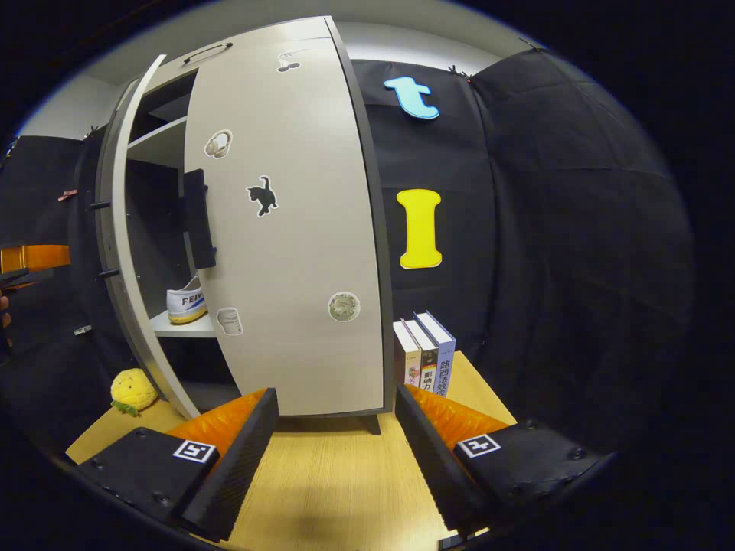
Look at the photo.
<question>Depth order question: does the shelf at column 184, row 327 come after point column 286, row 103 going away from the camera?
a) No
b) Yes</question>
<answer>b) Yes</answer>
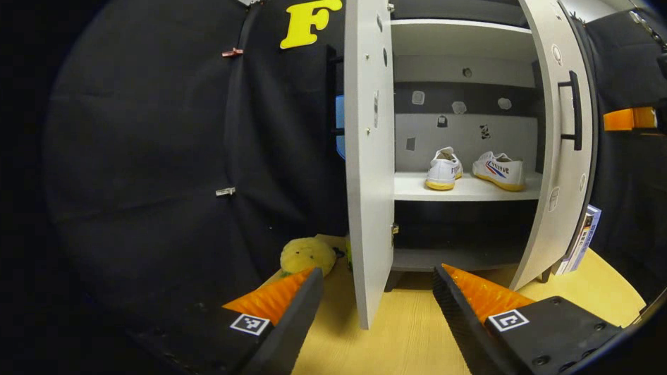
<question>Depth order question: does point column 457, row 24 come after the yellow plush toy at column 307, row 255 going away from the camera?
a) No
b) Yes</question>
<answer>a) No</answer>
